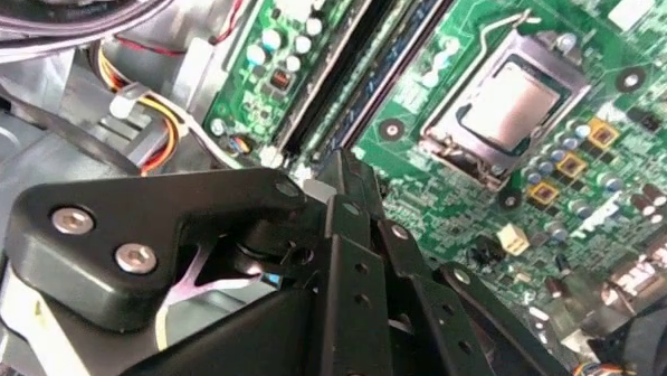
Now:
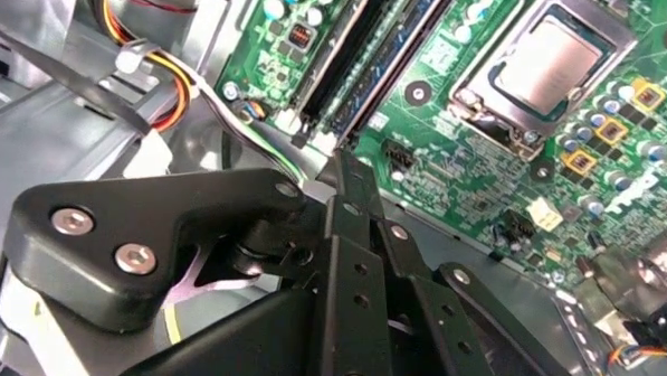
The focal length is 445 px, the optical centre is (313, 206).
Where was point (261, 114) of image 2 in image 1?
[246, 150]
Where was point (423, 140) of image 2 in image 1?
[398, 171]
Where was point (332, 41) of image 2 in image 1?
[310, 86]
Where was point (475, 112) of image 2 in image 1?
[445, 147]
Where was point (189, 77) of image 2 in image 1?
[178, 117]
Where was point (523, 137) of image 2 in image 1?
[490, 169]
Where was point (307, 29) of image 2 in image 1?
[287, 74]
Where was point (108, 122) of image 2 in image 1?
[102, 166]
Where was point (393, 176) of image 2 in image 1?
hidden
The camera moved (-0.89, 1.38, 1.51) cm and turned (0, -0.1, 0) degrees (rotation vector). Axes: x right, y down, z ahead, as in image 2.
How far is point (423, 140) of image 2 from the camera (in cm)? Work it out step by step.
Match in image 1: (398, 171)
Lens distortion: small
With the camera's turn undone = (398, 171) rotated by (0, 0.1, 0) degrees = (399, 171)
Shift in y = 171 - 140 = 31 px
Pixels from centre = 171 - 206 = -35 px
Depth = (focal length * move down - pixels from centre * move ahead) / shift = (445 * 1.38 - (-35) * 1.51) / 31 = (614.1 - (-52.85)) / 31 = 666.95 / 31 = 21.5 cm
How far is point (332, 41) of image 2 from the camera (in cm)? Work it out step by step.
Match in image 1: (310, 86)
Lens distortion: small
With the camera's turn undone = (310, 86) rotated by (0, 0.1, 0) degrees = (311, 86)
Shift in y = 86 - 41 = 45 px
Pixels from centre = 86 - 206 = -120 px
Depth = (focal length * move down - pixels from centre * move ahead) / shift = (445 * 1.38 - (-120) * 1.51) / 45 = (614.1 - (-181.2)) / 45 = 795.3 / 45 = 17.7 cm
